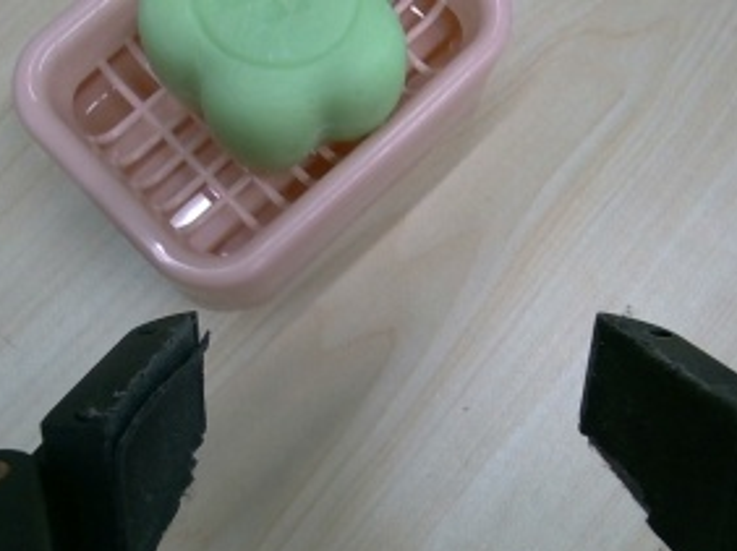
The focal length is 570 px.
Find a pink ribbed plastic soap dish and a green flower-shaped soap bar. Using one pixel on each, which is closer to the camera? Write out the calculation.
Pink ribbed plastic soap dish: pixel (228, 225), depth ≈ 15.9 cm
Green flower-shaped soap bar: pixel (286, 69), depth ≈ 12.5 cm
Compare the depths: 12.5 < 15.9
Answer: green flower-shaped soap bar
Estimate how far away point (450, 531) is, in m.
0.170
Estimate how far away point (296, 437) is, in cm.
17.0
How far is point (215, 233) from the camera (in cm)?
15.9
